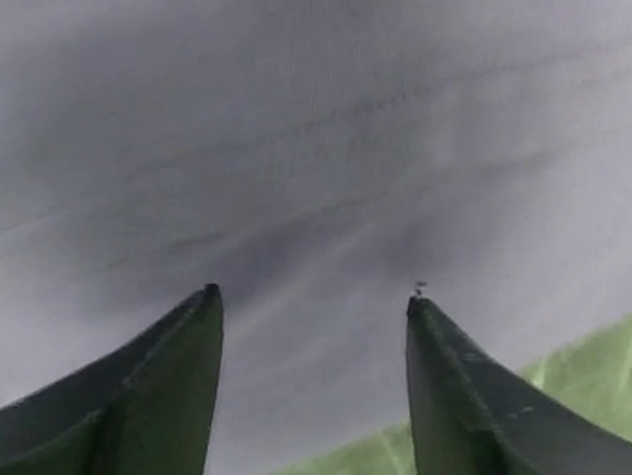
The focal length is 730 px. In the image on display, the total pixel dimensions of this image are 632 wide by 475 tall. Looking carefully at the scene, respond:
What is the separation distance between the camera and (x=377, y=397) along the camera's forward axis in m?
0.20

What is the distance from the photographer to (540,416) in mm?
86

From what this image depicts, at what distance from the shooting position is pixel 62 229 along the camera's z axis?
0.16 m

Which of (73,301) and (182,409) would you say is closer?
(182,409)

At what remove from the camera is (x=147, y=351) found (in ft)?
0.36

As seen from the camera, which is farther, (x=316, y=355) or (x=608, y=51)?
(x=316, y=355)

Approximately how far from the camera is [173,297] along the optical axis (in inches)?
6.80

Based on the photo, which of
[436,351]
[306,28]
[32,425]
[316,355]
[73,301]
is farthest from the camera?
[316,355]

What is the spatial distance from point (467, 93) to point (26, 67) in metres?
0.09

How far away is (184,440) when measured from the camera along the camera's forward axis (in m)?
0.11

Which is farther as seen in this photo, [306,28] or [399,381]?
[399,381]

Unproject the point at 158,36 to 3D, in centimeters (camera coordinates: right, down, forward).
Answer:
(-3.1, -4.0, 14.3)

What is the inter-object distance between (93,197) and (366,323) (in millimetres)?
75

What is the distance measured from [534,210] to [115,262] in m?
0.10

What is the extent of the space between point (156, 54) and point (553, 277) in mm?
118

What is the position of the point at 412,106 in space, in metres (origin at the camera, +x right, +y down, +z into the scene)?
(0.022, -0.029, 0.161)

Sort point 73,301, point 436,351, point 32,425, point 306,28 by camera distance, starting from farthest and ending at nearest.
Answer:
point 73,301 > point 306,28 > point 436,351 > point 32,425

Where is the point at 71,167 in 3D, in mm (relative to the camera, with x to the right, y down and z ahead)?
(-51, -14, 152)

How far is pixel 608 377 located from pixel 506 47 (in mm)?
114

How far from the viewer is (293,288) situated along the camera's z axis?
178mm

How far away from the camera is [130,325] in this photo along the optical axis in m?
0.17

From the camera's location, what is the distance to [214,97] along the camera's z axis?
0.15 meters

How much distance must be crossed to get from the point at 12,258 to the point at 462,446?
116 mm
